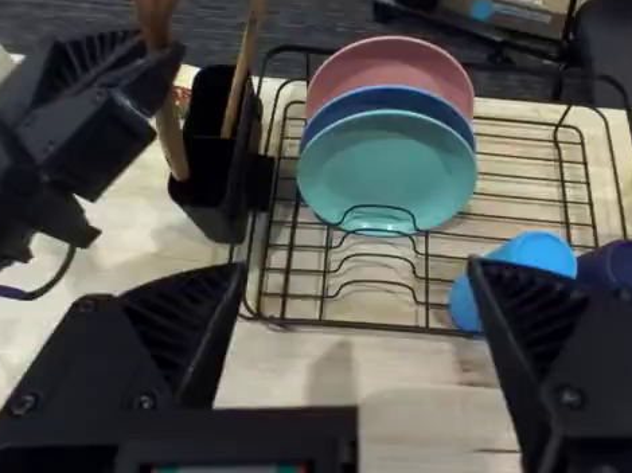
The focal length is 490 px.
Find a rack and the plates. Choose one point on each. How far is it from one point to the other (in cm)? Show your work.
Rack: at (586, 165), depth ≈ 59.2 cm
Plates: at (385, 129), depth ≈ 45.5 cm
Offset in the image plane ≈ 25.3 cm
Depth offset = 59.2 − 45.5 = 13.7 cm
Straight-line distance = √(offset in the image plane² + depth offset²) = √(25.3² + 13.7²) = 28.8 cm
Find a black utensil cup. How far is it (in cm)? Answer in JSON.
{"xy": [217, 171], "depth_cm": 50.5}
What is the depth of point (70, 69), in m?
0.282
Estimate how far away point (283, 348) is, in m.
0.499
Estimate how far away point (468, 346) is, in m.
0.510
